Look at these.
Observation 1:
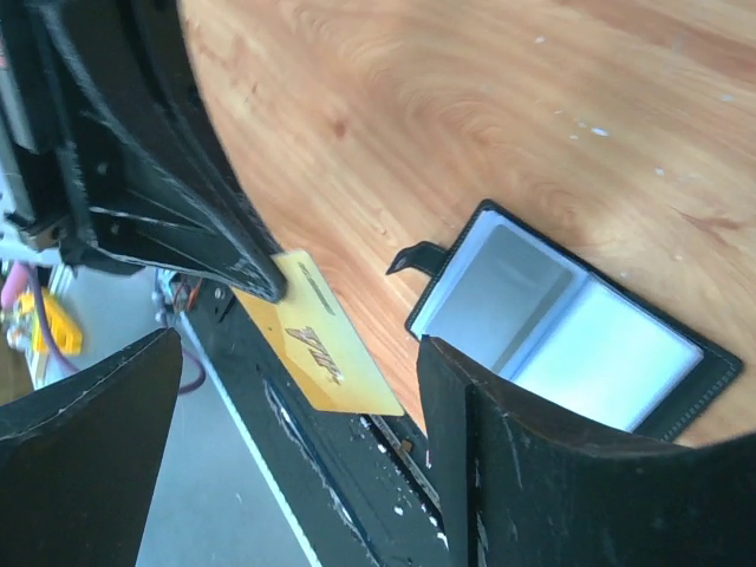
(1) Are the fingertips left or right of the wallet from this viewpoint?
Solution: left
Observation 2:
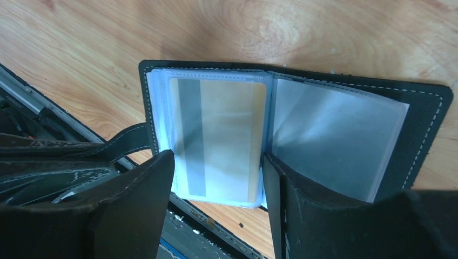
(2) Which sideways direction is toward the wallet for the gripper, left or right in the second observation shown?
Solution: right
